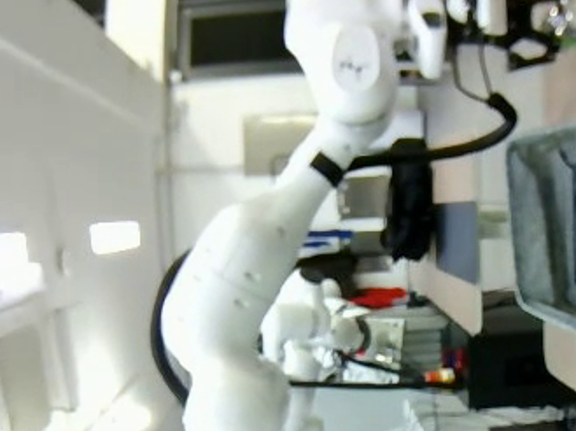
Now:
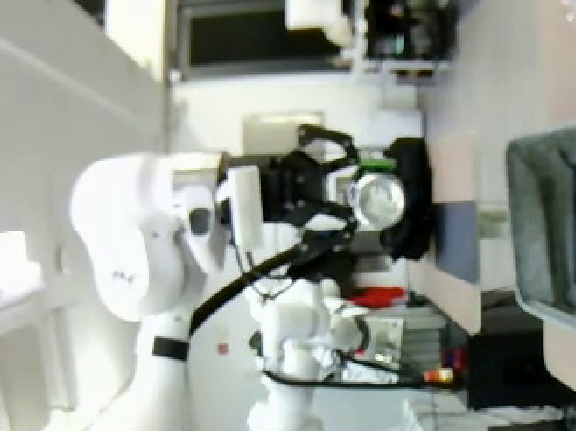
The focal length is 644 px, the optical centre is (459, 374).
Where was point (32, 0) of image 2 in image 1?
[32, 1]
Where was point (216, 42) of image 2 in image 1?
[216, 43]
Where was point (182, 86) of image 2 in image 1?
[183, 87]
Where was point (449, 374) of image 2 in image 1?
[449, 374]
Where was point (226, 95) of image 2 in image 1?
[227, 96]
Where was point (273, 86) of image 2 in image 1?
[274, 87]
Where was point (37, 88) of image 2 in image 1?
[38, 89]
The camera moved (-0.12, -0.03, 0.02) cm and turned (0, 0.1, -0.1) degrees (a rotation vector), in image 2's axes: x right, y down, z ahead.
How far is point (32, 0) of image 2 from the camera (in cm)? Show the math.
In image 1: (32, 1)
Lens distortion: too large to triangulate
Depth ≈ 232.8 cm
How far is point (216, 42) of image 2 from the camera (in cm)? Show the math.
In image 1: (216, 43)
Lens distortion: too large to triangulate
Depth ≈ 520.2 cm
